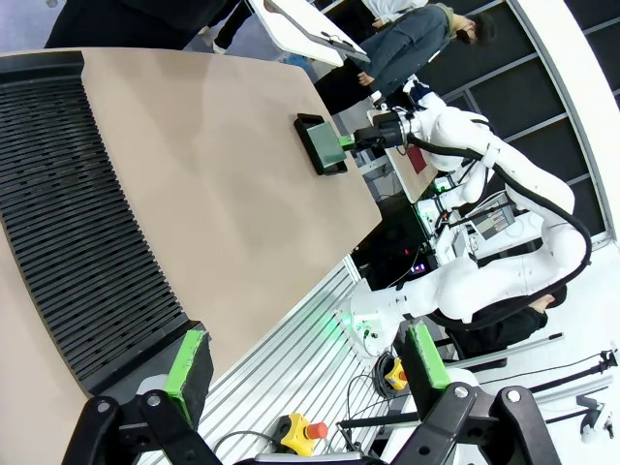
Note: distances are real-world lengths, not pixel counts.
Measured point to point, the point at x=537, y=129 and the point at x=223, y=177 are 4.66m apart.
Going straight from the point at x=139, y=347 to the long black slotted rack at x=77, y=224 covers 0.17m.
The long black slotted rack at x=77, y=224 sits 0.37m from the camera.
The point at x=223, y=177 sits 0.64m from the camera.
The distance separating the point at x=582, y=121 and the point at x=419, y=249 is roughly 3.31m.
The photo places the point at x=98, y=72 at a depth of 0.47m.
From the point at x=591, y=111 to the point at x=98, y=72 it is 4.88m.
